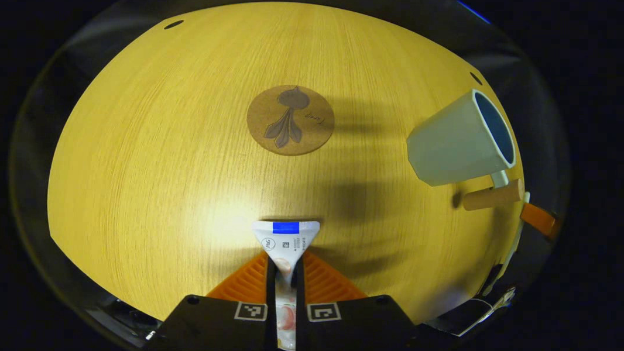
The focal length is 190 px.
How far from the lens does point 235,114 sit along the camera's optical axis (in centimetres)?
14.2

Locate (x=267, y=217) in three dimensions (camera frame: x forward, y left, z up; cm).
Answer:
(13.1, 3.2, -3.5)

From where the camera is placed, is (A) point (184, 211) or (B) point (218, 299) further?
(A) point (184, 211)

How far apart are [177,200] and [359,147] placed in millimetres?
158

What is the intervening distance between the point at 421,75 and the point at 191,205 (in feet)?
1.077

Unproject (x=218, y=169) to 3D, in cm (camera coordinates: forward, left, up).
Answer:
(13.0, 7.2, 0.5)

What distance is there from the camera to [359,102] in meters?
0.164

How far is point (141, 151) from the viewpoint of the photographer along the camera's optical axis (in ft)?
0.394

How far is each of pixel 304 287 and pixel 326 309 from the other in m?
0.027

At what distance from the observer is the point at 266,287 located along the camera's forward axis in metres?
0.085

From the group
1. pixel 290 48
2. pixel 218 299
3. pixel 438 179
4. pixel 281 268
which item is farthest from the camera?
pixel 290 48

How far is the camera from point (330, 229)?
13.6 cm

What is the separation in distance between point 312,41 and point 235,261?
0.277 meters

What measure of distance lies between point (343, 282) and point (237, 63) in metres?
0.235

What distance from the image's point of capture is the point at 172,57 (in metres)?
0.144

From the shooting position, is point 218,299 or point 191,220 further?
point 191,220

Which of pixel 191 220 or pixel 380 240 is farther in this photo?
pixel 380 240

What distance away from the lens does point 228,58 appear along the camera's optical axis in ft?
0.502

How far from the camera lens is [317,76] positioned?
16.3 centimetres

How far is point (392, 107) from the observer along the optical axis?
0.170 m

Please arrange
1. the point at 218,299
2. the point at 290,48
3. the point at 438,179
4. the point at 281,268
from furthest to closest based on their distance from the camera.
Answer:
the point at 290,48 > the point at 438,179 > the point at 281,268 > the point at 218,299

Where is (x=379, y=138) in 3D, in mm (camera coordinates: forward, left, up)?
(159, -62, 37)

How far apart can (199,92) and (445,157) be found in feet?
0.731
